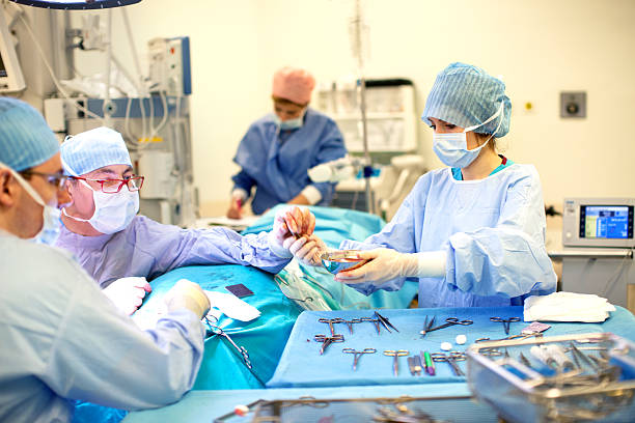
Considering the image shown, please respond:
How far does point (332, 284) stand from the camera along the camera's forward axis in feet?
7.90

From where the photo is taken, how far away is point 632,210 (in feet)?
8.41

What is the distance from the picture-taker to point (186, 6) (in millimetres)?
4465

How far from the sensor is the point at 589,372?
115 cm

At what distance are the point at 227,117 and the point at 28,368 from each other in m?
3.92

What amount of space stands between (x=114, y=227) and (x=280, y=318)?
607mm

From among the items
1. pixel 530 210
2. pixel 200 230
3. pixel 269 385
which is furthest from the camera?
pixel 200 230

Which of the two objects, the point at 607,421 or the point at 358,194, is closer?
the point at 607,421

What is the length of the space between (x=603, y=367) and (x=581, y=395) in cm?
26

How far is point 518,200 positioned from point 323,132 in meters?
2.07

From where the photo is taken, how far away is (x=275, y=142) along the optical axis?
11.7ft

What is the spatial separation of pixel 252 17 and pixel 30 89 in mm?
2574

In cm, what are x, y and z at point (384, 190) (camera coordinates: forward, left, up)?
(423, -48, 15)

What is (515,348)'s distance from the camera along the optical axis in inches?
53.9

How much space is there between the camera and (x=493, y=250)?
1542mm

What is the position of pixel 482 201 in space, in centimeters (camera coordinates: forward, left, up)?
(176, -49, 3)

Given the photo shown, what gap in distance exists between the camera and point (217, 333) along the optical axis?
1.62 metres

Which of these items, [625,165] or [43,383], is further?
[625,165]

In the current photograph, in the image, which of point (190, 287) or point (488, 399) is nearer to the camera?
point (488, 399)

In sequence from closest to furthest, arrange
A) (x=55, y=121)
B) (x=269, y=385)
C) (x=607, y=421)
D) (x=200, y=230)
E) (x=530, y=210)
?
(x=607, y=421) → (x=269, y=385) → (x=530, y=210) → (x=200, y=230) → (x=55, y=121)

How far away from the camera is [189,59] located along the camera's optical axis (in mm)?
3158

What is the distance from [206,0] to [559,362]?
4.11 meters

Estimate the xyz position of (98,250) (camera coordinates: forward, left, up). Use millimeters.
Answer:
(1938, 720, -128)
